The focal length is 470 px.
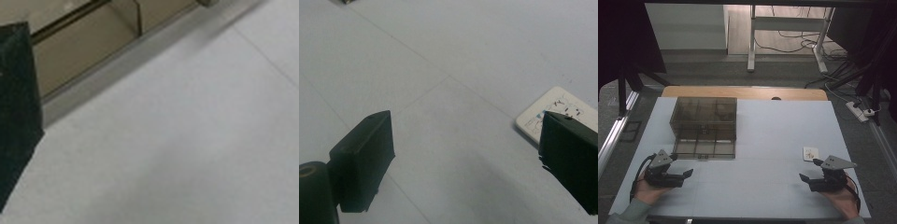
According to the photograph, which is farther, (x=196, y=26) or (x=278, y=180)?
(x=196, y=26)

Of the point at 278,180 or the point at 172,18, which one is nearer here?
the point at 278,180

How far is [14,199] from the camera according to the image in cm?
13.9

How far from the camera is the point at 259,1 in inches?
6.69

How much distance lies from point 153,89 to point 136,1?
0.095 ft

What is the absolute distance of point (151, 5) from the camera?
5.95 inches

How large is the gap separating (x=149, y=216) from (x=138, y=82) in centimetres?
4.5

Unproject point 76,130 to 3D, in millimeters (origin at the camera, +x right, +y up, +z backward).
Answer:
(-22, -6, -148)

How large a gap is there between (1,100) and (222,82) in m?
0.09

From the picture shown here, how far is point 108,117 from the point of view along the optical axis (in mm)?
150

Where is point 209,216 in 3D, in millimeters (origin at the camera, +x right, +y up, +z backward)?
(17, -30, -133)

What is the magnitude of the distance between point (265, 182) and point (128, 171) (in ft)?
0.14

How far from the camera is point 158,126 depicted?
148 millimetres

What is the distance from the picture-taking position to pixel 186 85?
0.506 feet

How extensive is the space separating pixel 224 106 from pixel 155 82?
24mm

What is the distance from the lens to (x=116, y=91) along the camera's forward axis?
0.506ft

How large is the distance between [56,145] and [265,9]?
8.8 cm

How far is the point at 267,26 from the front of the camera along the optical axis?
16.4 cm

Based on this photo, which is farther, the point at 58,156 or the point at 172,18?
the point at 172,18

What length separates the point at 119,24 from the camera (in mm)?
148

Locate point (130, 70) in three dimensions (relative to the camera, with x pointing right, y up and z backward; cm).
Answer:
(-0.6, 1.4, -15.8)
